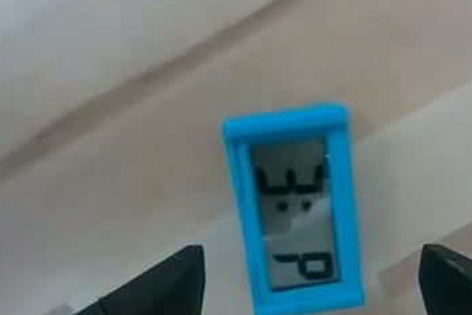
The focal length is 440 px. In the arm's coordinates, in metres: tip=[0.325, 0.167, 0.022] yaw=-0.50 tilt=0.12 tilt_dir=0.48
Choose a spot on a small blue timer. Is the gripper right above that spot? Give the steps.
Small blue timer: pixel (288, 146)
Going straight down, the gripper lands at: (303, 230)
Gap right in the picture ≈ -0.005 m
Gap up in the picture ≈ 0.026 m
Picture right, in the arm's axes = (cos(yaw), sin(yaw)) = (cos(-0.50), sin(-0.50)) = (0.878, -0.479)
Picture up, in the arm's axes = (-sin(yaw), cos(yaw)) = (0.479, 0.878)
Move = gap right × picture right + gap up × picture up = -0.005 × (0.878, -0.479) + 0.026 × (0.479, 0.878) = (0.008, 0.025) m
New position = tip + move = (0.325, 0.167) + (0.008, 0.025) = (0.333, 0.192) m
Distance to move = √(0.008² + 0.025²) = 0.026 m
Lined up (within 0.02 m)? 0.026 ≥ 0.02, so no
